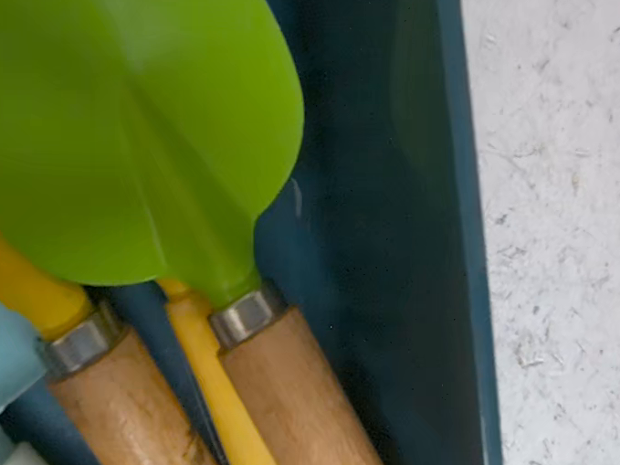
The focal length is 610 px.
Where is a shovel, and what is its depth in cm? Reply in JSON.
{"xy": [100, 62], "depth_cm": 12.2}
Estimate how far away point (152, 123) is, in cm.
12.9
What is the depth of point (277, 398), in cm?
13.5
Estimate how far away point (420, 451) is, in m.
0.157
